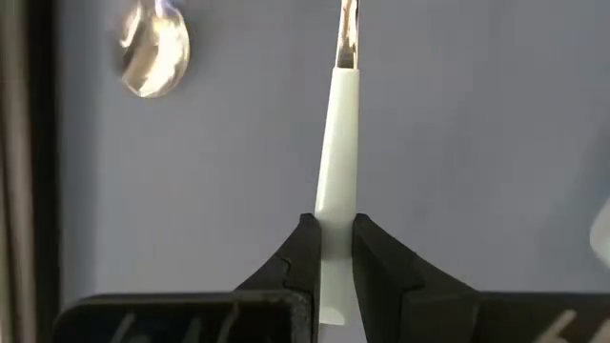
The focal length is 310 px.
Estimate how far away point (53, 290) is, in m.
0.18
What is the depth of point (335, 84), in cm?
8.9
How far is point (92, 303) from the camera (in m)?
0.04
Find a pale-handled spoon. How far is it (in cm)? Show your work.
Pixel: (339, 124)
Edges: (321, 162), (358, 163)
Span in pixels = √((358 - 321)² + (163 - 162)²) = 37 px
Physical span ≈ 1.1 cm
Distance = focal length · physical span / span in pixels = 310 · 1.1 / 37 = 9.2 cm
